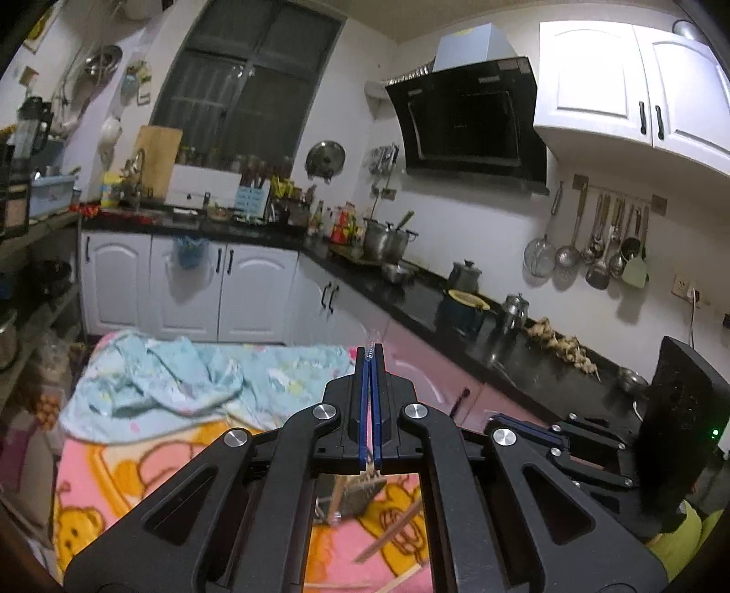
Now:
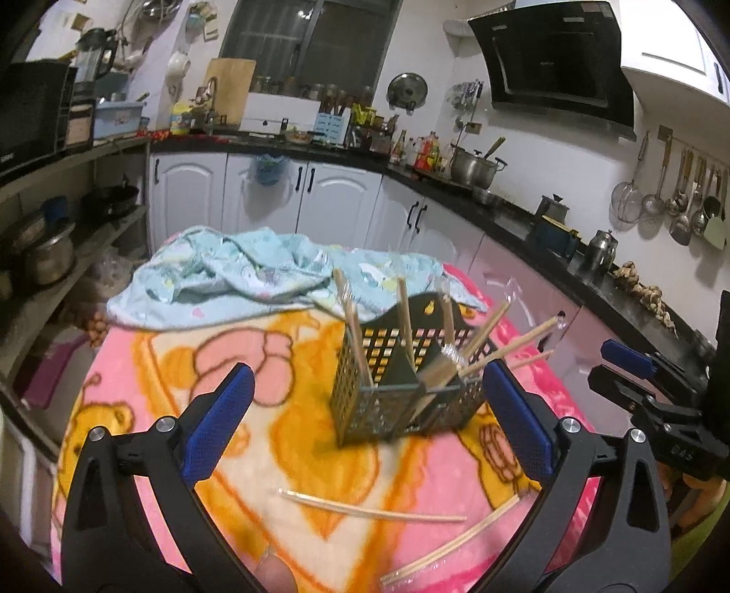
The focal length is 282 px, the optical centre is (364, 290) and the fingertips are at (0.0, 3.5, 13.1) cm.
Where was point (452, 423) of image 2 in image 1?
[353, 511]
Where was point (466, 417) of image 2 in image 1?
[365, 505]
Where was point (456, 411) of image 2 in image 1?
[356, 500]
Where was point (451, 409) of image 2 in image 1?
[352, 500]
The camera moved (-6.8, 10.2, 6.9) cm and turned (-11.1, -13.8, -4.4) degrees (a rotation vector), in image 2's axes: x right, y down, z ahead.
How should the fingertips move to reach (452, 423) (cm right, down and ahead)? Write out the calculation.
Match in image 1: (353, 511)
Lens distortion: too large to triangulate
Depth ≈ 31.7 cm
Right of the camera ≈ 11.1 cm
Down from the camera ≈ 16.9 cm
From the fingertips = (right, down, depth) − fingertips = (11.1, 16.9, 31.7) − (0.0, 3.5, 13.1) = (11.1, 13.4, 18.6) cm
Is that point where the fingertips would close? no
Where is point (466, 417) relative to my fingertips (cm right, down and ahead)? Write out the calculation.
Match in image 1: (365, 505)
Lens distortion: too large to triangulate
Depth ≈ 31.7 cm
Right of the camera ≈ 12.9 cm
Down from the camera ≈ 16.2 cm
From the fingertips = (right, down, depth) − fingertips = (12.9, 16.2, 31.7) − (0.0, 3.5, 13.1) = (12.9, 12.7, 18.6) cm
Is that point where the fingertips would close? no
